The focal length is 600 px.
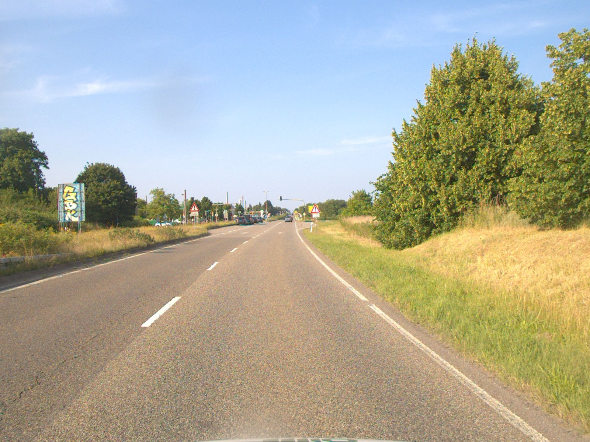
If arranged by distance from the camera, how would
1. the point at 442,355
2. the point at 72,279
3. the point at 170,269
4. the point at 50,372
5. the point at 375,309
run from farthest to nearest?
the point at 170,269
the point at 72,279
the point at 375,309
the point at 442,355
the point at 50,372

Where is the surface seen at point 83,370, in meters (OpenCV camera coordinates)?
(-2.07, 1.40, 5.78)

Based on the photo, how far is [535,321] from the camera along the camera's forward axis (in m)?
7.81

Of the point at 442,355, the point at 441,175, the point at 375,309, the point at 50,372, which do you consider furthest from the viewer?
the point at 441,175

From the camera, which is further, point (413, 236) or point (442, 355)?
point (413, 236)

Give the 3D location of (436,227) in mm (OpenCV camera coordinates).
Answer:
(6066, 275, 25738)

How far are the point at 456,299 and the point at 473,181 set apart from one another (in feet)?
53.3

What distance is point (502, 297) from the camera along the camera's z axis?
9.39m

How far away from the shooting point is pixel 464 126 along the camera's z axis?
25.6m

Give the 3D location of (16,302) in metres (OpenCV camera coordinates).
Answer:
(-4.86, 1.36, 10.24)

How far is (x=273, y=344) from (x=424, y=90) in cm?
2274

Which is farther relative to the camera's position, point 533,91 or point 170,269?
point 533,91

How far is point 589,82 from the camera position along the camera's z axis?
1380 centimetres

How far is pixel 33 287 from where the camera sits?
12.5m

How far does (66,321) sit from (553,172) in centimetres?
1151

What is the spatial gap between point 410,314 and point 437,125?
18316mm

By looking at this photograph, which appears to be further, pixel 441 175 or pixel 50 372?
pixel 441 175

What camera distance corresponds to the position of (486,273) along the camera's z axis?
41.5ft

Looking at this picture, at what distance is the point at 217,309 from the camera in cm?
974

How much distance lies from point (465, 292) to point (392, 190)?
16.7 metres

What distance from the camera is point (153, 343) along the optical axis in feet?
23.4

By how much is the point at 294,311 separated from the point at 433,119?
19.7m

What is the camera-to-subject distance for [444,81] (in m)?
27.9
